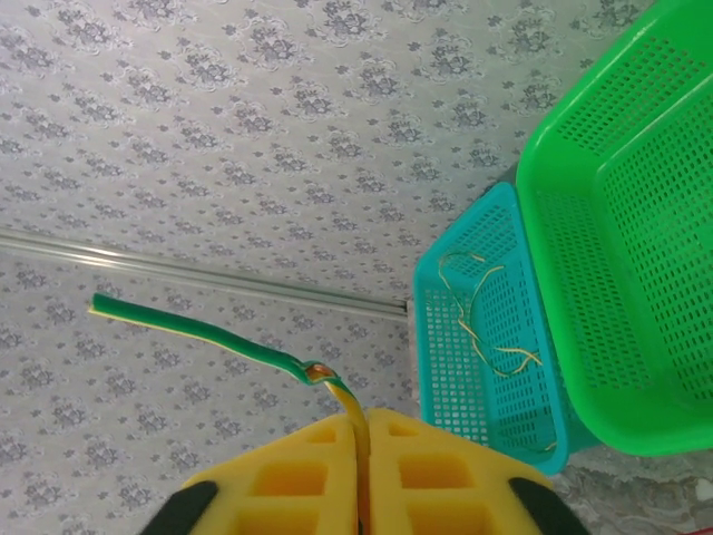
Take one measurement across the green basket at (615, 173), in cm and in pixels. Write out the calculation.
Actual span ≈ 38.9 cm
Opposite edges: (614, 45), (614, 447)
Span in the image = 447 - 45 = 402 px
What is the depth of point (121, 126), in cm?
58.8
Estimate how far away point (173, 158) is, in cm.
63.9
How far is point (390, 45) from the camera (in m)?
0.485
